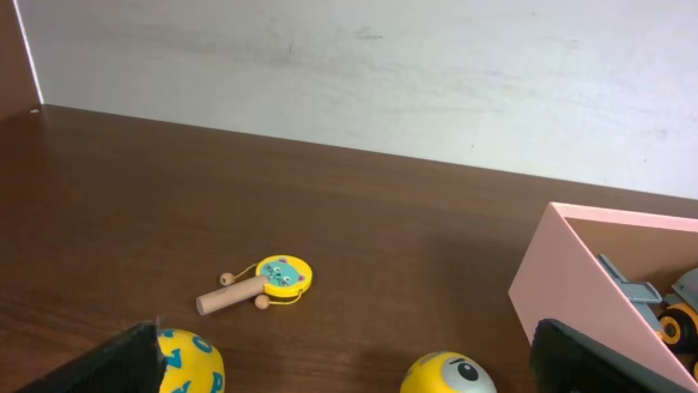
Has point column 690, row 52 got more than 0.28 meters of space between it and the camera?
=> yep
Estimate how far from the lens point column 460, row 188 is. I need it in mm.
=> Looking through the camera, point column 460, row 188 is about 551 millimeters away.
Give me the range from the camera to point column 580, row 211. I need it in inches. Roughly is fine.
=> In this image, the depth of point column 580, row 211 is roughly 12 inches.
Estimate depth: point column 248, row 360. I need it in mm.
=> From where the picture was taken, point column 248, row 360 is about 275 millimeters away.
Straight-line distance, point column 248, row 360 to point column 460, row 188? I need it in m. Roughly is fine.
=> The vector from point column 248, row 360 to point column 460, row 188 has a length of 0.38 meters.
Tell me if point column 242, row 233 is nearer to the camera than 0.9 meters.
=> yep
